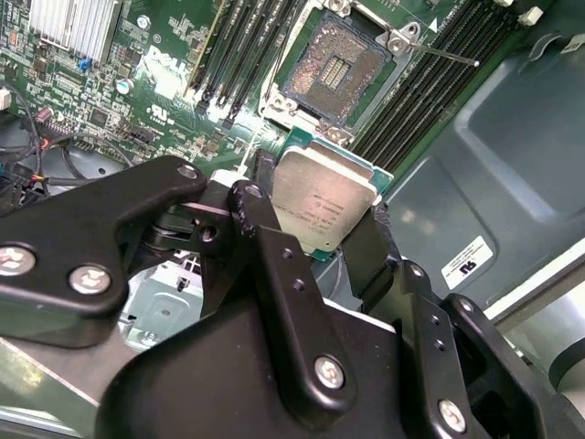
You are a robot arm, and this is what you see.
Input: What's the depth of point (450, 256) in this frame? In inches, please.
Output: 8.1
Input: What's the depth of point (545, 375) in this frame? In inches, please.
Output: 12.7
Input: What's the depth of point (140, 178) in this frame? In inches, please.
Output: 3.6
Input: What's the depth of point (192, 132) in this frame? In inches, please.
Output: 10.6
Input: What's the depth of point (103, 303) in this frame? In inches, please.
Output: 2.3
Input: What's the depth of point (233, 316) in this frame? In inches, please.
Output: 2.9
